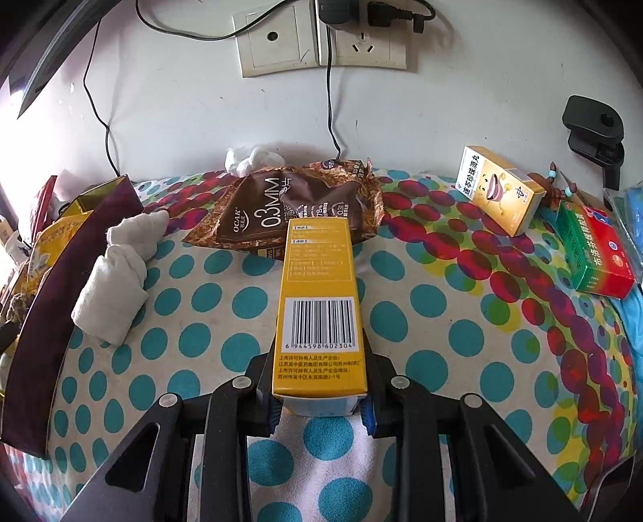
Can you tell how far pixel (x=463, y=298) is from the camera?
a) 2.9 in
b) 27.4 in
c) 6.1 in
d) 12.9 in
c
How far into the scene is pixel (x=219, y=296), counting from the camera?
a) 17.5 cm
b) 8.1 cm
a
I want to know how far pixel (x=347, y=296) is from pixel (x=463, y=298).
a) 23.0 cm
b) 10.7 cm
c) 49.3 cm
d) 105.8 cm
b
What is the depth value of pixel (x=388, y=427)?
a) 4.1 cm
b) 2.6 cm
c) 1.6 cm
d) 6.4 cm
d
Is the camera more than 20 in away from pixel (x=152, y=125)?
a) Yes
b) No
b
